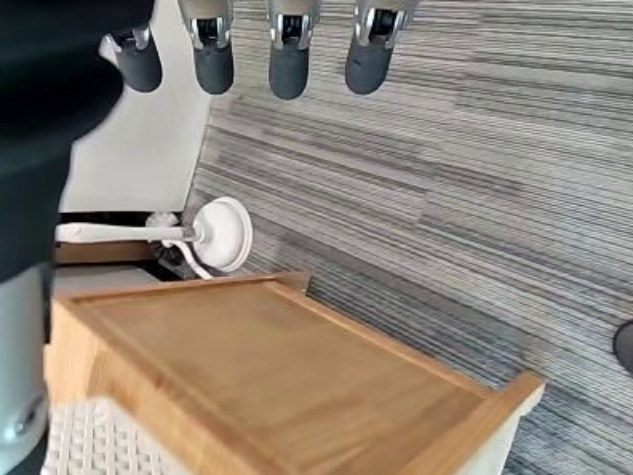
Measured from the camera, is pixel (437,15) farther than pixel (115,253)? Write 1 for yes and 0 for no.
0
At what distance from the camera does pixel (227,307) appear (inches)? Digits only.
23.0
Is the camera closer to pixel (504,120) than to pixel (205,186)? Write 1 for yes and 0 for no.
1
